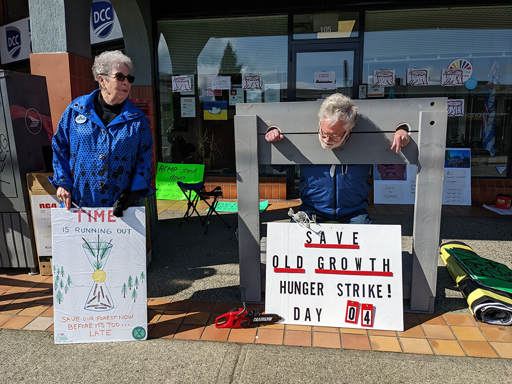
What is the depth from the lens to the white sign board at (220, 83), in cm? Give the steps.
Edge pixels: (206, 82), (230, 82)
Physical size across the line of sight ≈ 42.4 cm
Size in the image = 230 − 206 = 24 px
Focal length ≈ 380 px
Distance = focal length × physical size ÷ size in the image = 380 × 42.4 ÷ 24 = 671.3 cm
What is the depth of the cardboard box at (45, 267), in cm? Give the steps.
Edge pixels: (45, 256), (46, 275)
Physical size across the line of sight ≈ 17.8 cm
Size in the image = √((46 − 45)² + (275 − 256)²) = 19 px
Distance = focal length × physical size ÷ size in the image = 380 × 17.8 ÷ 19 = 356.0 cm
